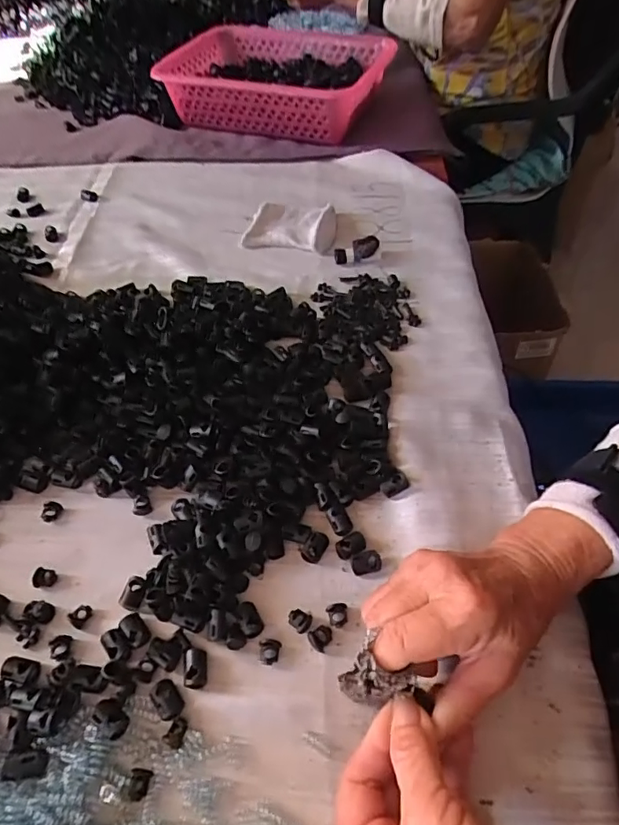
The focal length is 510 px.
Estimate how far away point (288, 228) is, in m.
0.52
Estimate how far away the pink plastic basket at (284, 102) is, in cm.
61.2
